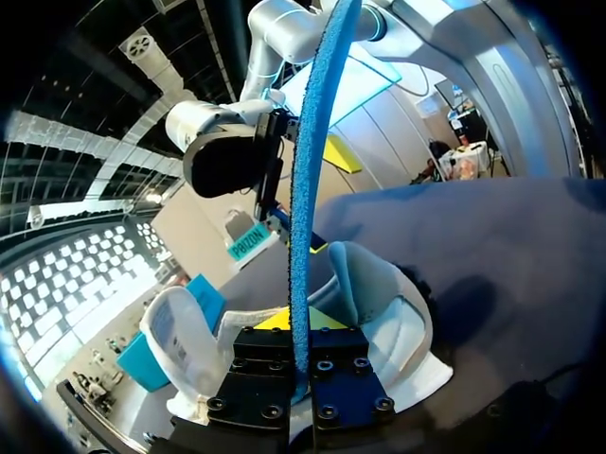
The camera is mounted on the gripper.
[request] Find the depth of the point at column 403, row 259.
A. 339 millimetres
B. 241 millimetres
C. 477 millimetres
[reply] B. 241 millimetres
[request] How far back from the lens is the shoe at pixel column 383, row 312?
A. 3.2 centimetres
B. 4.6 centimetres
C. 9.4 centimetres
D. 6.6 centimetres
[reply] C. 9.4 centimetres
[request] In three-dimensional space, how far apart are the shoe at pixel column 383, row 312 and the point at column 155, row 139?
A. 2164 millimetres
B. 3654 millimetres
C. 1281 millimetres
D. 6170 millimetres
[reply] D. 6170 millimetres
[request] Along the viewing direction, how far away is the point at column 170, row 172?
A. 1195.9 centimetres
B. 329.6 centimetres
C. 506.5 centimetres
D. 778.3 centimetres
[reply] C. 506.5 centimetres
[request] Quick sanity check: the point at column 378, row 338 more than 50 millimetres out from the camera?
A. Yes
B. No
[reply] A. Yes
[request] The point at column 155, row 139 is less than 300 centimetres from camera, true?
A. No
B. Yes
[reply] A. No
